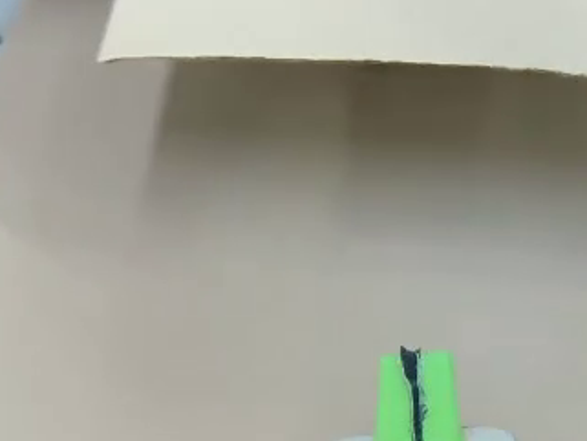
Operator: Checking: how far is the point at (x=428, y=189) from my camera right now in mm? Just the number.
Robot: 367
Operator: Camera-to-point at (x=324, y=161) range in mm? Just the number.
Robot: 384
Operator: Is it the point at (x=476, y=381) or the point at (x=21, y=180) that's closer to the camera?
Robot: point at (x=476, y=381)
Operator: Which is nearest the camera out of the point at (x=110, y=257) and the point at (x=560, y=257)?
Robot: point at (x=560, y=257)
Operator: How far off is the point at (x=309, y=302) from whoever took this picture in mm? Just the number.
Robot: 365
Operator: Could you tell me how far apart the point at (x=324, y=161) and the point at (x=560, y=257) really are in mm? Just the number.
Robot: 145
